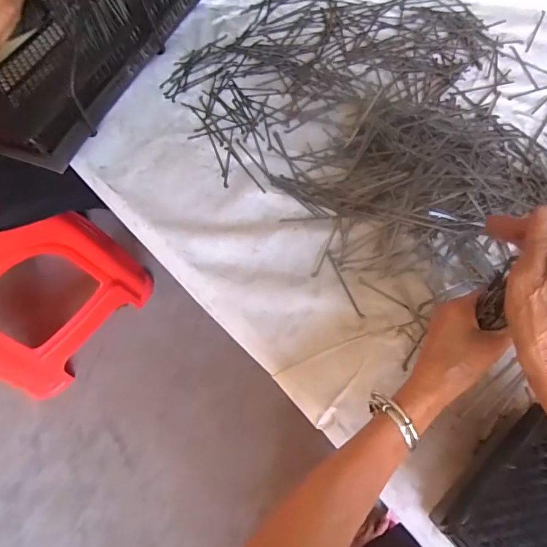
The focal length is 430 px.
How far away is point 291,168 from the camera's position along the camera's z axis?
638 mm

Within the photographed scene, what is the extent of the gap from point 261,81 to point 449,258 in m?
0.435

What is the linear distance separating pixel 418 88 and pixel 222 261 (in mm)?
433

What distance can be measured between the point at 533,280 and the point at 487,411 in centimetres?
22.1

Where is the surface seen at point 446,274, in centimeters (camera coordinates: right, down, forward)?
(22.0, 0.1, 53.0)

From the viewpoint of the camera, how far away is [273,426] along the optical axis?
1125mm

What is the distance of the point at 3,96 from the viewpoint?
0.659m

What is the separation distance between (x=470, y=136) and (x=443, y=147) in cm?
5.0

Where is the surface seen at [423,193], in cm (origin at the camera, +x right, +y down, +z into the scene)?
(20.6, -11.0, 56.9)

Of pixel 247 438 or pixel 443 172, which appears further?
pixel 247 438

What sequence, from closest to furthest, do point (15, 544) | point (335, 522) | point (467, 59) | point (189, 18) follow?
point (335, 522)
point (467, 59)
point (189, 18)
point (15, 544)

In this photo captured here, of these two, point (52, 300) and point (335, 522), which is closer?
point (335, 522)

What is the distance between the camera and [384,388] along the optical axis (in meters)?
0.479

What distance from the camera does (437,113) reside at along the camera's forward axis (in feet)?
2.065

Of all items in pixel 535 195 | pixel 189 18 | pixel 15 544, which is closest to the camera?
pixel 535 195

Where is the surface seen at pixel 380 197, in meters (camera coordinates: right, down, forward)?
(0.148, -0.106, 0.583)

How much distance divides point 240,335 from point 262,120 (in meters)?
0.351

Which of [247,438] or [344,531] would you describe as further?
[247,438]

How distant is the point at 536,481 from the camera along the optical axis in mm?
366

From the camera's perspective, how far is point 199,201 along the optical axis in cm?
62.0

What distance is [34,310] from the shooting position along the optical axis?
128.9 centimetres

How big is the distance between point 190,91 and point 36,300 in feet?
2.785

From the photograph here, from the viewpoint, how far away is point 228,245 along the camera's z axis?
58.5 cm
